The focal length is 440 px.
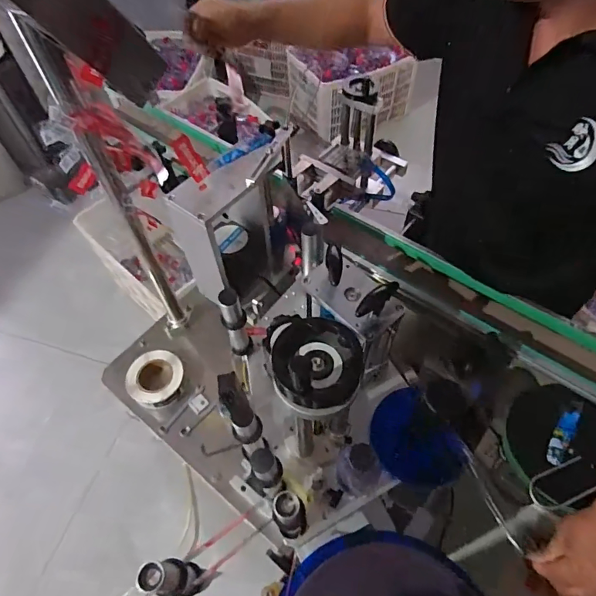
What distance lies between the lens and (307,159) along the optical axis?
0.95 meters

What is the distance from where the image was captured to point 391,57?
6.657ft

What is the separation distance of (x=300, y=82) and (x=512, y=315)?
1.79 metres

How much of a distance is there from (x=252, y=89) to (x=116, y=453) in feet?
6.43

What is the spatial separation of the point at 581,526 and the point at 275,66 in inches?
94.45

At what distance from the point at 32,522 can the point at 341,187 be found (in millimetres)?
1499

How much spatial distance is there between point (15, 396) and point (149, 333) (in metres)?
0.91

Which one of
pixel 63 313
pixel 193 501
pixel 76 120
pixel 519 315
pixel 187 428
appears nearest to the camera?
pixel 76 120

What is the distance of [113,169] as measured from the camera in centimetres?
71.7

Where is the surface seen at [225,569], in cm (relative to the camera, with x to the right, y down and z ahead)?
(-21.3, 80.2, 129.0)

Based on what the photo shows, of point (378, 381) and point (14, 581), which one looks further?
point (14, 581)

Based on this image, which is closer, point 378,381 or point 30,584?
point 378,381

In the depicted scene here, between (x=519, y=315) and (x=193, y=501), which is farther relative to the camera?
(x=193, y=501)

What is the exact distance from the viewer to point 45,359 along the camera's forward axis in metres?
1.70

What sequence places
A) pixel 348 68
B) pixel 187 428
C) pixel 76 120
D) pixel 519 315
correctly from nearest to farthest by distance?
1. pixel 76 120
2. pixel 519 315
3. pixel 187 428
4. pixel 348 68

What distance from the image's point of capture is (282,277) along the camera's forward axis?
867 millimetres

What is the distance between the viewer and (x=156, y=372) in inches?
38.86

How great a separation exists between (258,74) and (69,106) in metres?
1.98

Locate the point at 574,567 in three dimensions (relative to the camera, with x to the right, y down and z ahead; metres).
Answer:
(0.310, 0.302, 0.489)

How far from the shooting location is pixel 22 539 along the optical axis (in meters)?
1.47

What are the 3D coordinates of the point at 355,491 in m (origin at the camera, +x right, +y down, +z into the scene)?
(0.082, 0.275, 0.620)

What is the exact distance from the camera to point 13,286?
1.77 metres

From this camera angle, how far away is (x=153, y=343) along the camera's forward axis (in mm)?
1070
